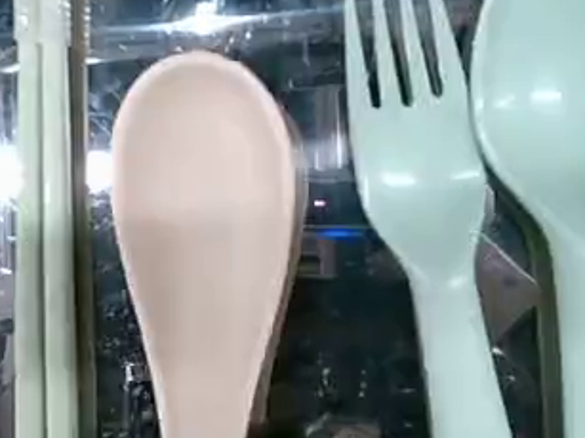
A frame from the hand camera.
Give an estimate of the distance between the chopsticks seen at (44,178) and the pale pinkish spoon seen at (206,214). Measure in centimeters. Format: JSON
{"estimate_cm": 4.3}
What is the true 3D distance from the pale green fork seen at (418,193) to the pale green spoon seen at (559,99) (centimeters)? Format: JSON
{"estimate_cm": 3.1}
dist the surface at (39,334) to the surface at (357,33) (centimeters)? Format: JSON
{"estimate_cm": 9.4}
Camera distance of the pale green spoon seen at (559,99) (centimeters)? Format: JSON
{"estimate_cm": 13.9}
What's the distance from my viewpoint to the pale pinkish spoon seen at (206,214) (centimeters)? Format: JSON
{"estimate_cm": 13.9}
